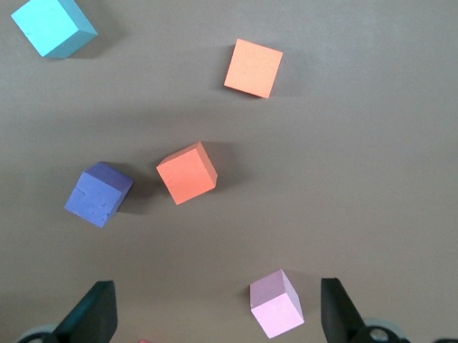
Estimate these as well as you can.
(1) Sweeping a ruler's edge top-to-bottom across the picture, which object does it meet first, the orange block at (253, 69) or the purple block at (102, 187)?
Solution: the orange block
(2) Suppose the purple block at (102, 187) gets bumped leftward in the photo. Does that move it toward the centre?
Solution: no
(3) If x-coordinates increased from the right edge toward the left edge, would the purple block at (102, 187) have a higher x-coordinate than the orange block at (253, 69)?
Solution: yes
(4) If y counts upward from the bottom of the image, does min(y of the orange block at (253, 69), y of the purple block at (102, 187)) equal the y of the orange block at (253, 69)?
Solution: no
